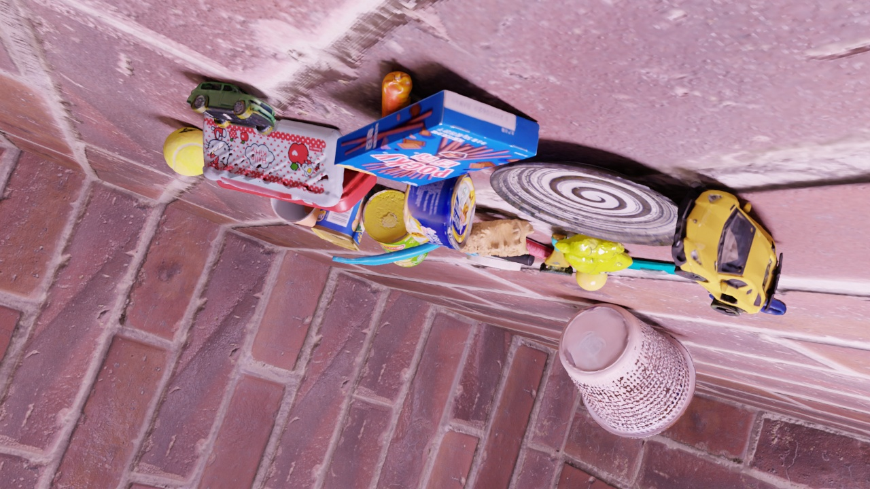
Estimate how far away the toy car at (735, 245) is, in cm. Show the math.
Edges: (728, 192), (728, 315)
Real size ≈ 9.3 cm
Size in the image = 315 - 192 = 123 px
Focal length ≈ 620 px
Distance from the camera = focal length × real size / size in the image = 620 × 9.3 / 123 = 46.9 cm
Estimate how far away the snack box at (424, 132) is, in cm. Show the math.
Edges: (336, 163), (521, 116)
Real size ≈ 14.7 cm
Size in the image = √((521 - 336)² + (163 - 116)²) = 191 px
Distance from the camera = focal length × real size / size in the image = 620 × 14.7 / 191 = 47.7 cm
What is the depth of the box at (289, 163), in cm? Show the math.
Edges: (203, 144), (376, 177)
Real size ≈ 19.2 cm
Size in the image = √((376 - 203)² + (177 - 144)²) = 176 px
Distance from the camera = focal length × real size / size in the image = 620 × 19.2 / 176 = 67.6 cm
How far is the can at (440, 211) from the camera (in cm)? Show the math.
Edges: (457, 176), (457, 249)
Real size ≈ 7.6 cm
Size in the image = 249 - 176 = 73 px
Distance from the camera = focal length × real size / size in the image = 620 × 7.6 / 73 = 64.5 cm
